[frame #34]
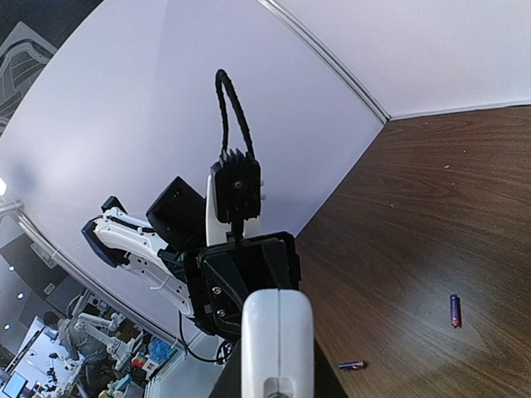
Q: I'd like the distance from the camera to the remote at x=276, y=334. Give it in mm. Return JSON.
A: {"result_mm": 61}
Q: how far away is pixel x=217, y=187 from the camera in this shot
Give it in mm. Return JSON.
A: {"result_mm": 205}
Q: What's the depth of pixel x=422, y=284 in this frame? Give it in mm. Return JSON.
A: {"result_mm": 366}
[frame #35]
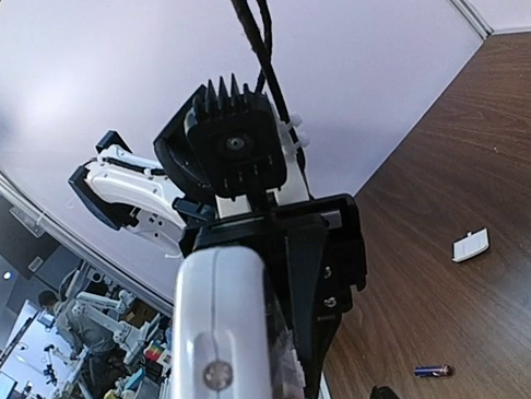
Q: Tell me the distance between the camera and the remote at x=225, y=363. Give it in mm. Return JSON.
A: {"result_mm": 67}
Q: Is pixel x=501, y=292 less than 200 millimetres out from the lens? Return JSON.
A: {"result": false}
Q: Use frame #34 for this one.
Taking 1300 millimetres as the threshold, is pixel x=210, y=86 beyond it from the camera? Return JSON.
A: {"result": false}
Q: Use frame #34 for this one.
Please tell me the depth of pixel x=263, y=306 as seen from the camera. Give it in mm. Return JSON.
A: {"result_mm": 64}
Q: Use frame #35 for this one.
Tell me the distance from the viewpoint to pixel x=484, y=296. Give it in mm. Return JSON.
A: {"result_mm": 345}
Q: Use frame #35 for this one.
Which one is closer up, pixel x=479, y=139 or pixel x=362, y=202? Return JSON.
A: {"result": "pixel x=479, y=139"}
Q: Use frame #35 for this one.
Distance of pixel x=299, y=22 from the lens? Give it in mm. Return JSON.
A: {"result_mm": 718}
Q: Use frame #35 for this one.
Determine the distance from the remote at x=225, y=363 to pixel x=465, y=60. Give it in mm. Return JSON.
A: {"result_mm": 919}
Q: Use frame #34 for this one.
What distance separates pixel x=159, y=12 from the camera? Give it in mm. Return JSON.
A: {"result_mm": 702}
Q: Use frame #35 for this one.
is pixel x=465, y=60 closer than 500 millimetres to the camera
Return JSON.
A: {"result": false}
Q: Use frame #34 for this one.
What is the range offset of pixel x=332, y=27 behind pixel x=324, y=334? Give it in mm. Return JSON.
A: {"result_mm": 242}
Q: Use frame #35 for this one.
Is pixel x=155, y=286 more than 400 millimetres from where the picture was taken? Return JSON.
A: {"result": true}
